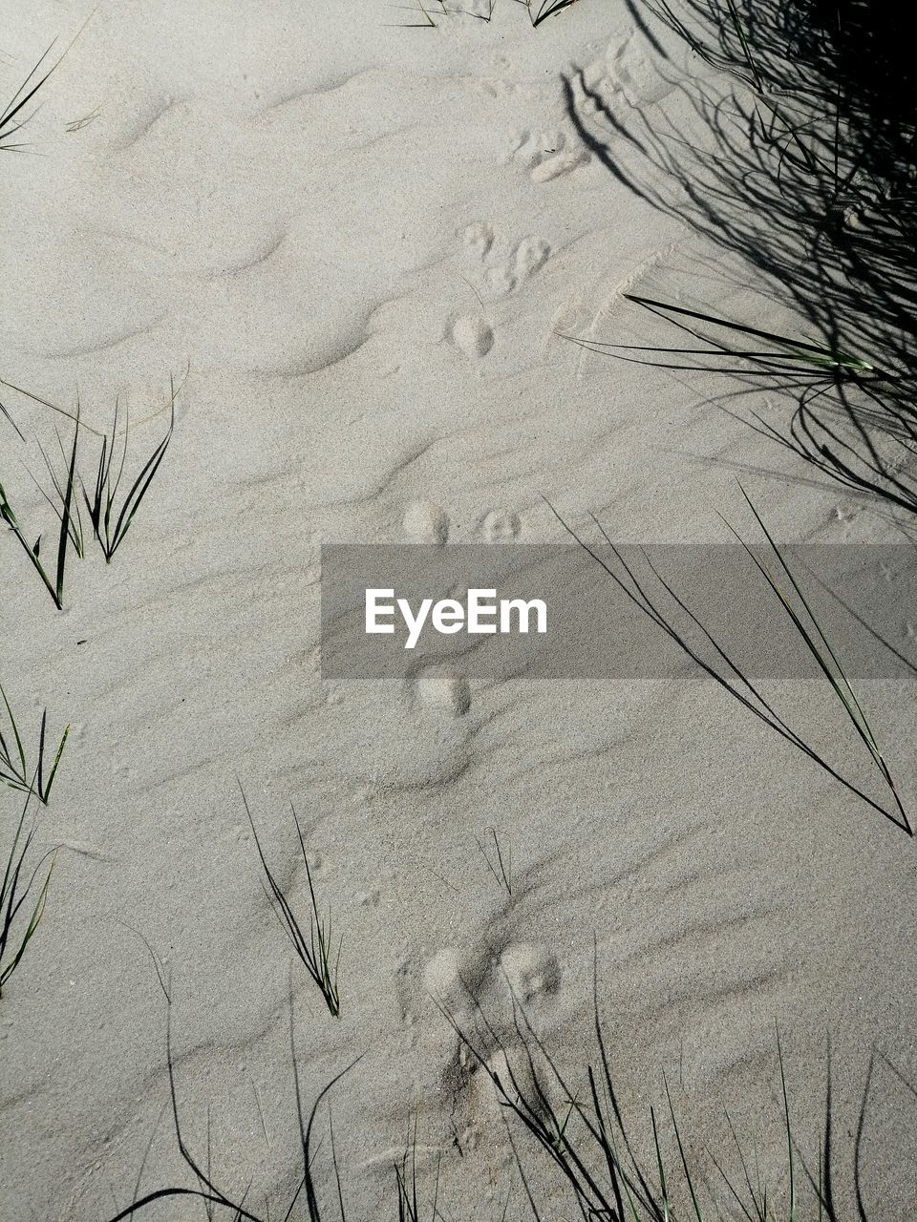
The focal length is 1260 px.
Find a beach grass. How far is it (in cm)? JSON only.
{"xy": [318, 923], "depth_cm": 98.4}
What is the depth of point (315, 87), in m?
1.39
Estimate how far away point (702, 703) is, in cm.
107.5
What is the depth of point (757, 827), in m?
1.03
